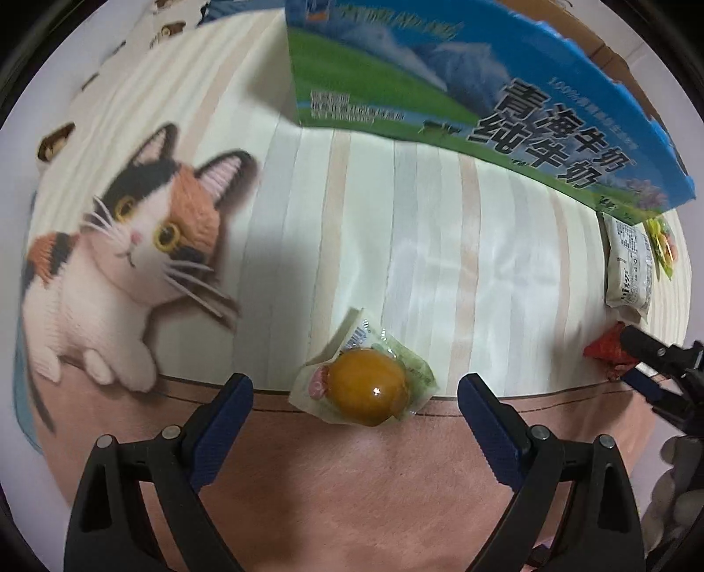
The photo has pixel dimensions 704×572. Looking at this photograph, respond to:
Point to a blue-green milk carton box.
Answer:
(462, 93)

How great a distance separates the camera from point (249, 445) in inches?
7.22

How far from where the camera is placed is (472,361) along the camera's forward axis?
0.20 meters

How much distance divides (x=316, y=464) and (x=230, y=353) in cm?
11.2

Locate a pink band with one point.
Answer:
[352, 475]

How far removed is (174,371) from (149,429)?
6.8cm

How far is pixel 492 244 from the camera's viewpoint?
0.21 m

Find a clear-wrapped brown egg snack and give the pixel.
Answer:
[368,387]

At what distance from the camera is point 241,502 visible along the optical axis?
0.579 ft

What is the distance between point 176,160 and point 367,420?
287 mm

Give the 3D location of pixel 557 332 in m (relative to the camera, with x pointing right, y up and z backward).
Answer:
(0.213, -0.033, -0.215)

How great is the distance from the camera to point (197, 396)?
0.18 m

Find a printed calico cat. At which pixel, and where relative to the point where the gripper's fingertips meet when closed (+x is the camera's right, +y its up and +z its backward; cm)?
(123, 264), offset (-21.3, 6.9, -5.3)

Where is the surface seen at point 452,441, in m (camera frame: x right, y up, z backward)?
(0.088, -0.123, -0.199)

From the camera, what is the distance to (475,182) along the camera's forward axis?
8.65 inches

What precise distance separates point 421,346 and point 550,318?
14.7 centimetres

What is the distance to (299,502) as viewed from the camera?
0.18 meters

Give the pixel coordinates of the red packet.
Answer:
(605, 350)

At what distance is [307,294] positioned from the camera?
20.1cm
